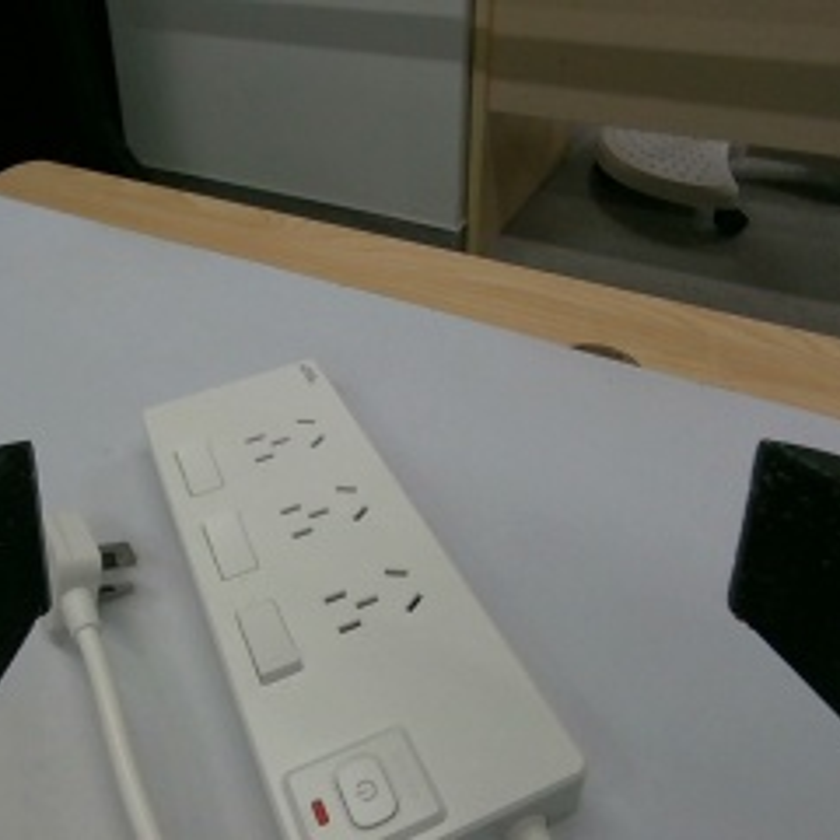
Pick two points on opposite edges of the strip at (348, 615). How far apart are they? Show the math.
Physical size ≈ 8.4 cm
Edges: (223, 660), (460, 576)
Size in pixels = √((460 - 223)² + (660 - 576)²) = 251 px
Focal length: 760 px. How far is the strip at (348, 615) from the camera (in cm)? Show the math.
Depth = focal length × physical size / size in pixels = 760 × 8.4 / 251 = 25.4 cm
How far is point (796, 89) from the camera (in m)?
1.16
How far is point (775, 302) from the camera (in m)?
1.43
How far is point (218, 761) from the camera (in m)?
0.24
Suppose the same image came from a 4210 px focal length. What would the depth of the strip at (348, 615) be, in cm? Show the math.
Depth = focal length × physical size / size in pixels = 4210 × 8.4 / 251 = 140.9 cm
